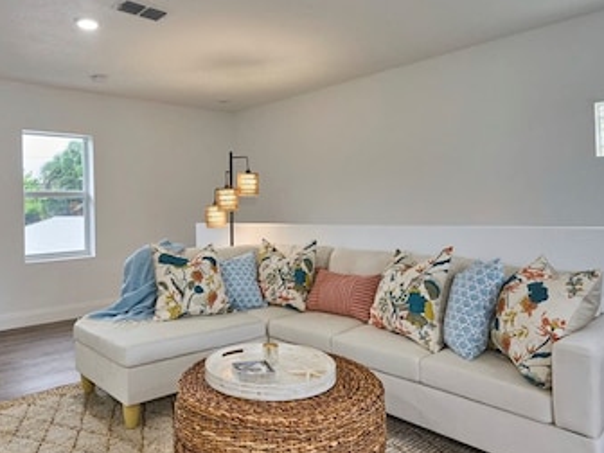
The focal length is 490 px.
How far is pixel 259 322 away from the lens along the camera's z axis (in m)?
3.15

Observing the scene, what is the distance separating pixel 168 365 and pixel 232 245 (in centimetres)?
178

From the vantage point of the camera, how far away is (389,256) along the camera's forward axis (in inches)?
129

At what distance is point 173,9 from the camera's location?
292 centimetres

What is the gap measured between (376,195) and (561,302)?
270 cm

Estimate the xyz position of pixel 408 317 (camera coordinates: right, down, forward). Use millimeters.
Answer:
(541, 465, 2725)

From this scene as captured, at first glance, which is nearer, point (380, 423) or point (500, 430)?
point (380, 423)

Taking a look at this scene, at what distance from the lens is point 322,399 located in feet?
6.13

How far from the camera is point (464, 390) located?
237 cm

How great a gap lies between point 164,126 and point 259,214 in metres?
1.62

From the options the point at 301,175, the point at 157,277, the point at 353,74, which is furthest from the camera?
the point at 301,175

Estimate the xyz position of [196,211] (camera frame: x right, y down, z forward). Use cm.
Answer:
(-138, -21, 613)

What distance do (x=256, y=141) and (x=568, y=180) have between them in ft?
11.6

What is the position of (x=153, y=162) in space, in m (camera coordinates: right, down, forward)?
(-1.81, -0.78, 5.63)

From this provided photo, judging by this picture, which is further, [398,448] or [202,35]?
[202,35]

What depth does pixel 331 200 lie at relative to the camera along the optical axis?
5.30m

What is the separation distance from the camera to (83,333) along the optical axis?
2.88 metres

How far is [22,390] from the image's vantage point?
10.0 ft

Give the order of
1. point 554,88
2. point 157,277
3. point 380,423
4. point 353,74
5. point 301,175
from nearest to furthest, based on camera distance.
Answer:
point 380,423
point 157,277
point 554,88
point 353,74
point 301,175

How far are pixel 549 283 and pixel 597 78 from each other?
190cm

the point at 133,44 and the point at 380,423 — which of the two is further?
the point at 133,44

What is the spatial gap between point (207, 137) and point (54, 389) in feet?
12.5

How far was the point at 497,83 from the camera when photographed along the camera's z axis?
395 cm
